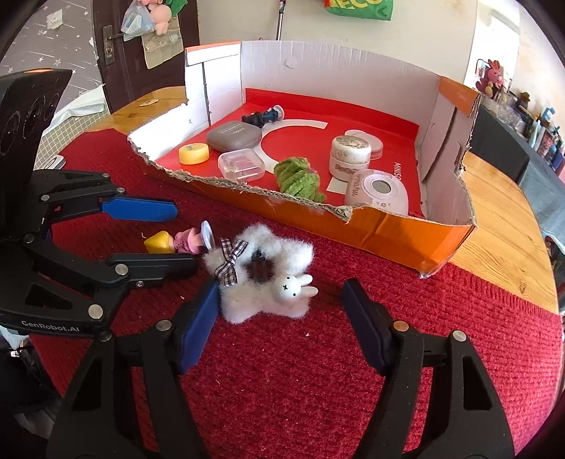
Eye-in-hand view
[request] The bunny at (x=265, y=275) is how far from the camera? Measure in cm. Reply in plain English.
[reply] The camera is 11.3 centimetres from the bunny at (x=265, y=275).
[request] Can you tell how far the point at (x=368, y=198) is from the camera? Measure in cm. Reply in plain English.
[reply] About 12.6 centimetres.
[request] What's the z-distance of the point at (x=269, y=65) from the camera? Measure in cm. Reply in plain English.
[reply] I'd estimate 24.1 centimetres.
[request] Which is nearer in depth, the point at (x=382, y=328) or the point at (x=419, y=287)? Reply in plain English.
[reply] Pretty sure it's the point at (x=382, y=328).
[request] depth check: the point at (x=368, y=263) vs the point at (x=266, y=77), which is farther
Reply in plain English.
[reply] It would be the point at (x=266, y=77).
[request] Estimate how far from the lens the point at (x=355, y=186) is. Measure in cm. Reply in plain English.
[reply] Maybe 13.6 centimetres.
